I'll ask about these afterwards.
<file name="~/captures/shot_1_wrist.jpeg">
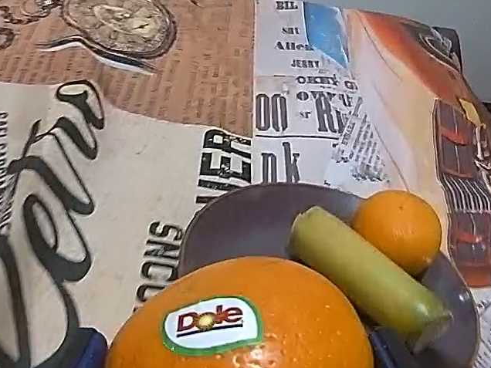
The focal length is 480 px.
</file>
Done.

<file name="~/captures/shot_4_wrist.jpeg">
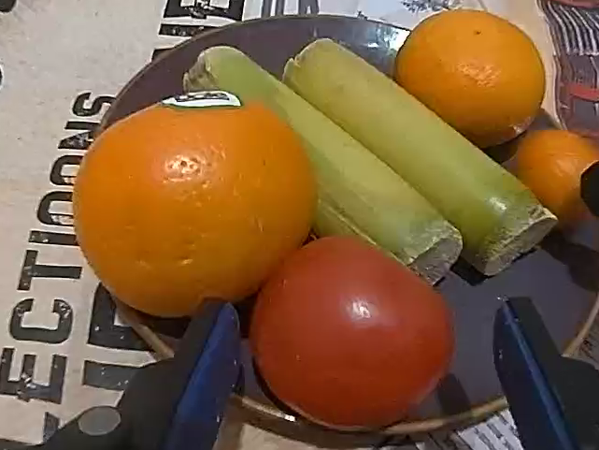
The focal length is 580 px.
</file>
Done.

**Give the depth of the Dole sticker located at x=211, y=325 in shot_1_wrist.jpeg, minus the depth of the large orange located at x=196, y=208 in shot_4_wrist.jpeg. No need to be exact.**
-3 cm

